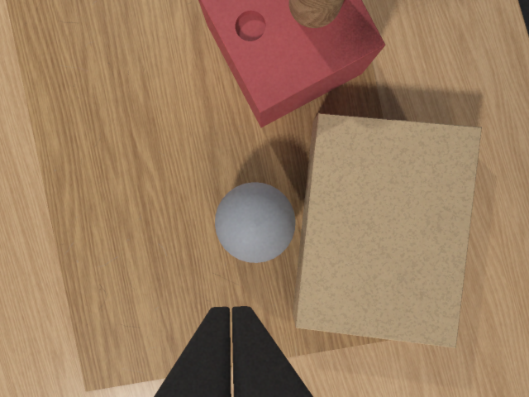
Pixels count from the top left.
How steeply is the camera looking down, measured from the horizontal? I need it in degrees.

89

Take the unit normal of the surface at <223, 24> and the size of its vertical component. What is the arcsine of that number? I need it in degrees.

90

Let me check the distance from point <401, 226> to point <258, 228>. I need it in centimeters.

11.2

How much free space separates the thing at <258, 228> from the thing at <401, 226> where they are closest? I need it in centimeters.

0.9

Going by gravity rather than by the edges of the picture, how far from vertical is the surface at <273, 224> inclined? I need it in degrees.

64

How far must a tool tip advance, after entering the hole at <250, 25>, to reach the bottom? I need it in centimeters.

0.5

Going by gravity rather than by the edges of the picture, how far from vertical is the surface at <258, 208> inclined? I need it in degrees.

66

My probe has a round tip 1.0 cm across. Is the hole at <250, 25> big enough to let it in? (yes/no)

yes

